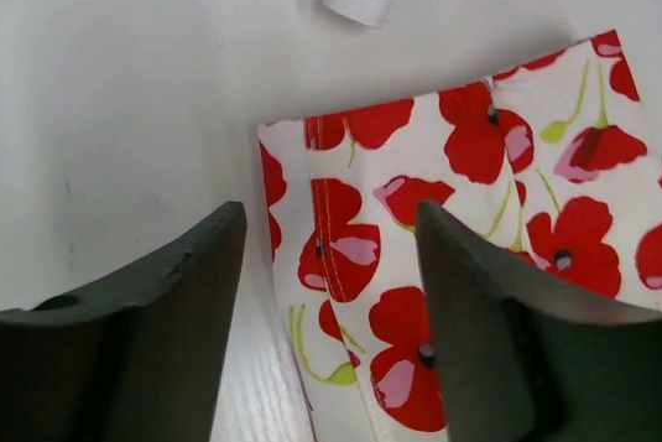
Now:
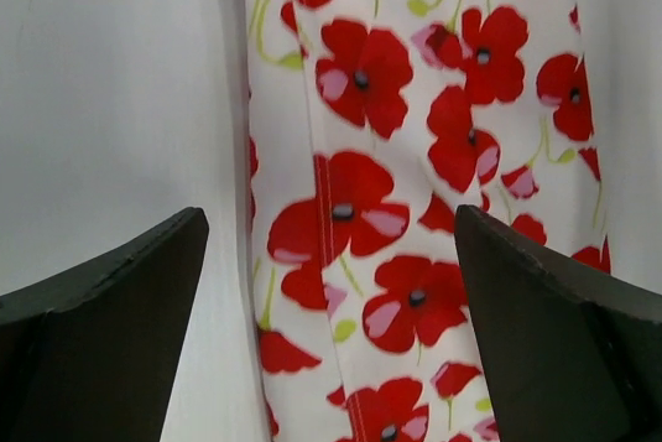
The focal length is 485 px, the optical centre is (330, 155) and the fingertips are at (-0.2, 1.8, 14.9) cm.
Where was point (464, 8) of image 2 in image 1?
[527, 218]
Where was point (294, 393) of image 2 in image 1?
out of view
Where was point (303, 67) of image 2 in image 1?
[357, 378]
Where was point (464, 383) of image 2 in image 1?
out of view
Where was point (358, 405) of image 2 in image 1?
out of view
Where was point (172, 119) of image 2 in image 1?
out of view
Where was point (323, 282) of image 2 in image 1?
out of view
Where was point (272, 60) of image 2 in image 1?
[322, 378]
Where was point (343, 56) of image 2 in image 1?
[401, 337]
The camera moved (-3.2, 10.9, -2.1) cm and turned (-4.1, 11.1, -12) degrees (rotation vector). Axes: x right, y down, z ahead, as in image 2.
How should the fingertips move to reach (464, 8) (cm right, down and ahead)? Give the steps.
In image 1: (527, 218)
Lens distortion: small
Corrected for the turn = (527, 218) rotated by (4.1, -11.1, 12) degrees = (411, 208)
Parallax in y = 208 − 8 = 200 px
Pixels from centre = 208 − 155 = 53 px
Depth = (focal length × move down − pixels from centre × move ahead) ÷ parallax = (485 × 10.9 − 53 × (-2.1)) ÷ 200 = (5286.5 − (-111.3)) ÷ 200 = 5397.8 ÷ 200 = 27.0 cm
Right of the camera = (x − centre x) × depth ÷ focal length = (464 − 330) × 27.0 ÷ 485 = 7.5 cm
Down from the camera = (y − centre y) × depth ÷ focal length = (8 − 155) × 27.0 ÷ 485 = -8.2 cm
Offset = (right, down, depth) − fingertips = (7.5, -8.2, 27.0) − (-0.2, 1.8, 14.9) = (7.7, -10.0, 12.1) cm
Between the fingers? no
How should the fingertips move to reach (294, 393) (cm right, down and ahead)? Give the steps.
In image 1: out of view, so can't triangulate
Depth ≈ 23.1 cm
Right of the camera ≈ -1.7 cm
Down from the camera ≈ 11.5 cm
Offset = (right, down, depth) − fingertips = (-1.7, 11.5, 23.1) − (-0.2, 1.8, 14.9) = (-1.5, 9.7, 8.2) cm
Between the fingers? no
